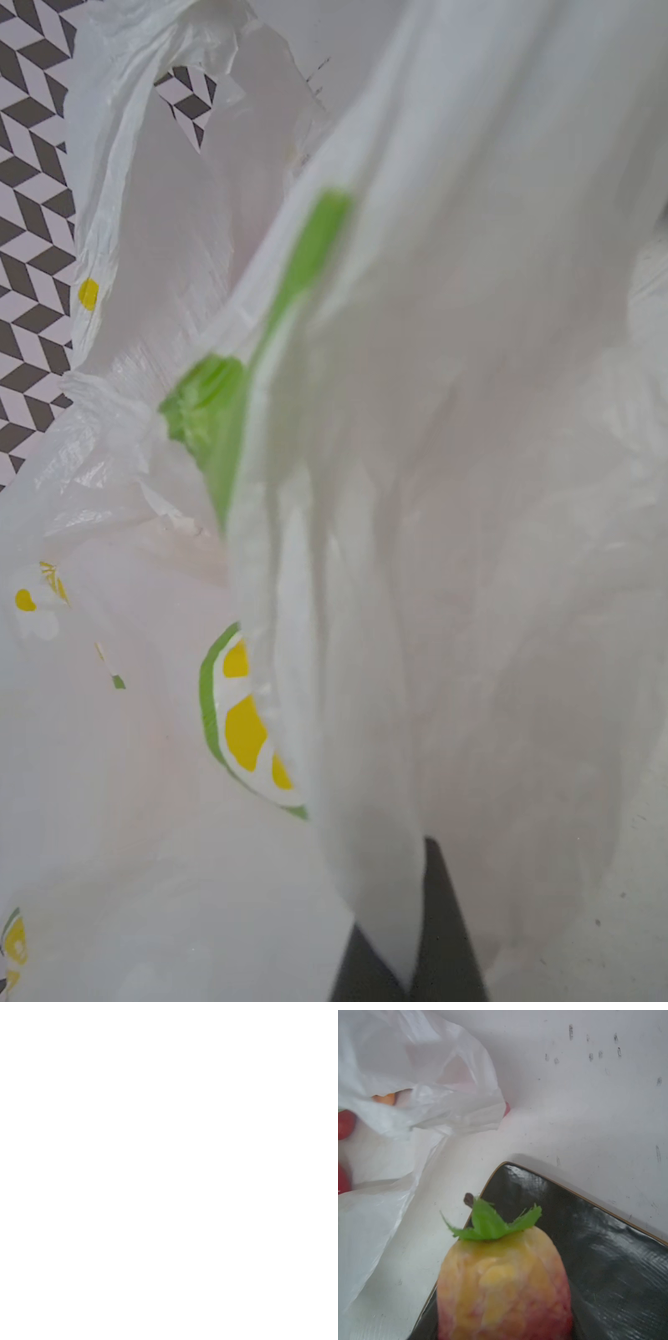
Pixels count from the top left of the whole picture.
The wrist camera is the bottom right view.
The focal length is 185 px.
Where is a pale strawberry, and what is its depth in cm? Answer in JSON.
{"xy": [504, 1284], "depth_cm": 5.8}
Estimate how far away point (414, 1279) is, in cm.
20.3
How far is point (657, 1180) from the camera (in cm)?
17.8
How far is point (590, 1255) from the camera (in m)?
0.164
